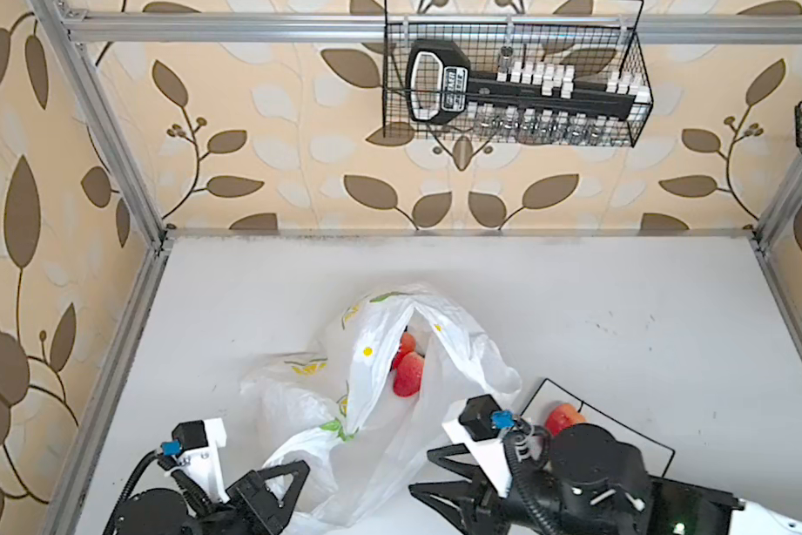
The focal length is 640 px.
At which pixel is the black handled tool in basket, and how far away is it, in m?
(441, 85), 0.860 m
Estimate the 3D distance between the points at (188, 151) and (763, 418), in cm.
104.5
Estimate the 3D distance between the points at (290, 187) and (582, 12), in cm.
58.4
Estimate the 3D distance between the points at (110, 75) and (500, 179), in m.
0.674
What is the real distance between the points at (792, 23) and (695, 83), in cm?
14.8
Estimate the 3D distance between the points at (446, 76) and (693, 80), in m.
0.434
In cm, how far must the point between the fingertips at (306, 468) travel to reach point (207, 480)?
11.3
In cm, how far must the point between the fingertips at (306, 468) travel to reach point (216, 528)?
12.9
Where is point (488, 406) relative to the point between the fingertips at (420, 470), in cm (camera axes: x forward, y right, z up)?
-9.6, 6.1, 8.3
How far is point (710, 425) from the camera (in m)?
0.977
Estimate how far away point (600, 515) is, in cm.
52.7
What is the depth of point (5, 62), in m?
0.855
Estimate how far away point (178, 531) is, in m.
0.530
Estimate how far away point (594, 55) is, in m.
0.956
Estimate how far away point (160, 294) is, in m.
1.154
